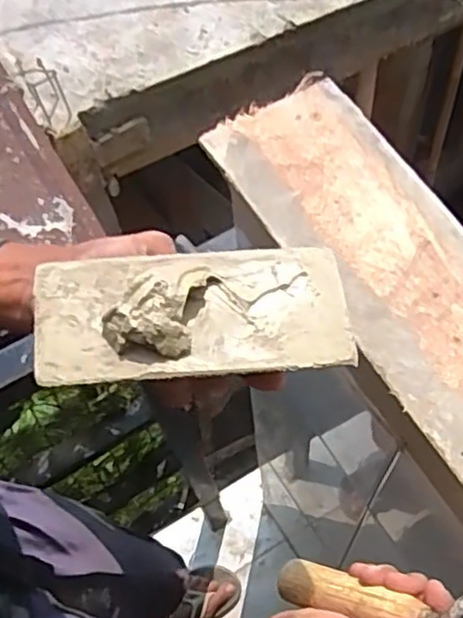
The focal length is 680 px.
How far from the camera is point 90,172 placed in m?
1.937

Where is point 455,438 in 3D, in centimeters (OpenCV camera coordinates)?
(15.2, 8.7, 44.1)

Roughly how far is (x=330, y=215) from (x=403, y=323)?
0.355 ft

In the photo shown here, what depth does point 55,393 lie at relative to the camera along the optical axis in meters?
0.837

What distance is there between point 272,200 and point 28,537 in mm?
387

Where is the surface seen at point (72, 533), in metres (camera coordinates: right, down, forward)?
(-0.173, 0.245, 0.731)

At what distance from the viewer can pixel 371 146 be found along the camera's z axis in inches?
22.55

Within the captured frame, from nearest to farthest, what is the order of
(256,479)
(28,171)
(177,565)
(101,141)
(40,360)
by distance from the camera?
(40,360)
(177,565)
(256,479)
(28,171)
(101,141)

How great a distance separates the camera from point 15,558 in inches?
21.65

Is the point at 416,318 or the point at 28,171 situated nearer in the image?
the point at 416,318

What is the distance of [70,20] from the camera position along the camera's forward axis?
2056 mm

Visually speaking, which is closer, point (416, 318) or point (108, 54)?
point (416, 318)

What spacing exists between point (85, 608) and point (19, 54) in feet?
5.667

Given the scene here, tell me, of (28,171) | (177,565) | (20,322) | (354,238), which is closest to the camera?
(20,322)

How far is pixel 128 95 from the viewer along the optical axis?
6.421ft

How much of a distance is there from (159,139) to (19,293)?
67.08 inches

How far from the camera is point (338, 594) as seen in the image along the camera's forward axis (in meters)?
0.448

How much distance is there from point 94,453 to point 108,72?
1.387 meters

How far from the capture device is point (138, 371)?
1.240 feet

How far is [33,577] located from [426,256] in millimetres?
416

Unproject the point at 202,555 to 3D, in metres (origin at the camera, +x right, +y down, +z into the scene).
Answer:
(-0.063, 0.522, 1.390)

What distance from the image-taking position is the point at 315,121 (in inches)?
23.20

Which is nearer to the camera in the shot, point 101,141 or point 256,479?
point 256,479
